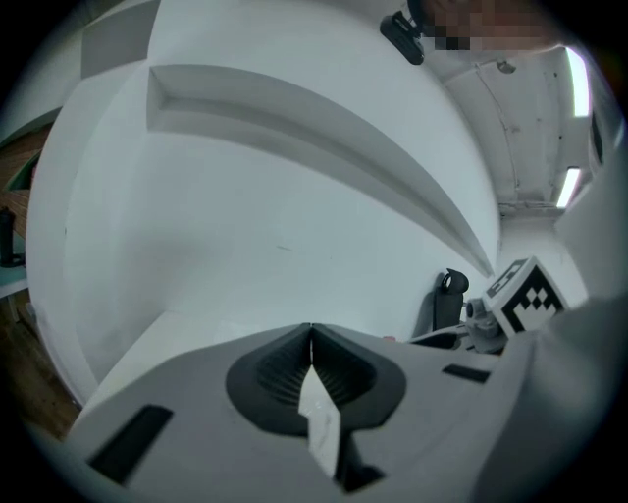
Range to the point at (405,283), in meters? 0.719 m
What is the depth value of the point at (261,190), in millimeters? 418 mm
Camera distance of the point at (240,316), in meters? 0.423 m
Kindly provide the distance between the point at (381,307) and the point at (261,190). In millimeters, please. 713 mm
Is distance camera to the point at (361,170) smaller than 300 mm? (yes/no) No
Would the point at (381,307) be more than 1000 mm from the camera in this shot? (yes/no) No
